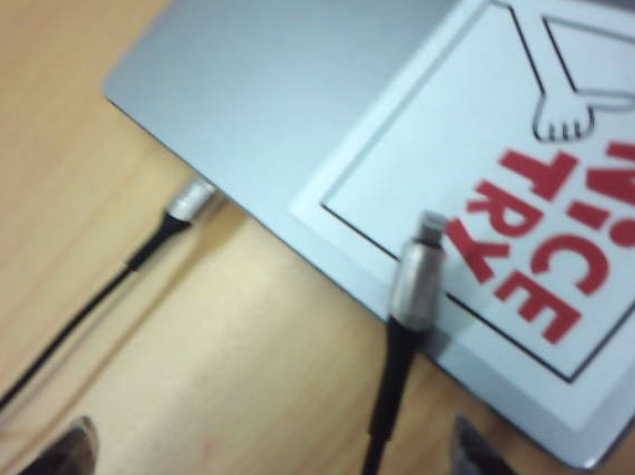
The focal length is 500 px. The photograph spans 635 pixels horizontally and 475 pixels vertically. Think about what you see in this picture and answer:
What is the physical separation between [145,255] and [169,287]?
0.015 m

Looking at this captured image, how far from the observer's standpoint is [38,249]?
0.231 meters

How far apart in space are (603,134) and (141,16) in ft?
0.821

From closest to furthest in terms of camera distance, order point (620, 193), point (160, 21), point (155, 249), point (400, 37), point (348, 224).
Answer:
point (620, 193)
point (348, 224)
point (400, 37)
point (155, 249)
point (160, 21)

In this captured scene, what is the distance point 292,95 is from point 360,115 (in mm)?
29

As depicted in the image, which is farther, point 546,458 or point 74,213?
point 74,213

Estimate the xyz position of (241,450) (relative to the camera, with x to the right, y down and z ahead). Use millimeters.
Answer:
(-22, 62, 146)

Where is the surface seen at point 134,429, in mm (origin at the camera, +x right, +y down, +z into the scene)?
(-60, 63, 166)

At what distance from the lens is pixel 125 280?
0.197 m

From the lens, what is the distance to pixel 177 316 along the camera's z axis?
0.178 metres

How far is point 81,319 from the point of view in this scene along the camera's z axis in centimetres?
18.2

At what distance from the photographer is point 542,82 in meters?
0.129

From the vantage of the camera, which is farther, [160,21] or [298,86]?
[160,21]

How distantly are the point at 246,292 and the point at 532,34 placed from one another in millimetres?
114

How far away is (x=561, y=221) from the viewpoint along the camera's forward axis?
0.369ft

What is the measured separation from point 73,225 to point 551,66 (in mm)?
199

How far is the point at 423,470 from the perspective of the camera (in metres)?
0.122

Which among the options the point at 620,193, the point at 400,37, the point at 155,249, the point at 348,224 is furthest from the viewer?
the point at 155,249

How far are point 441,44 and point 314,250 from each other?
0.235ft

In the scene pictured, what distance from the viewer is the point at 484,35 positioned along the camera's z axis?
0.143 m

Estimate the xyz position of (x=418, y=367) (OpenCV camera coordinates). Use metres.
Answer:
(0.027, 0.034, 0.133)

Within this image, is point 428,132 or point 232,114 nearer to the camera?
point 428,132

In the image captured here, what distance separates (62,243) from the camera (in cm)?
22.5
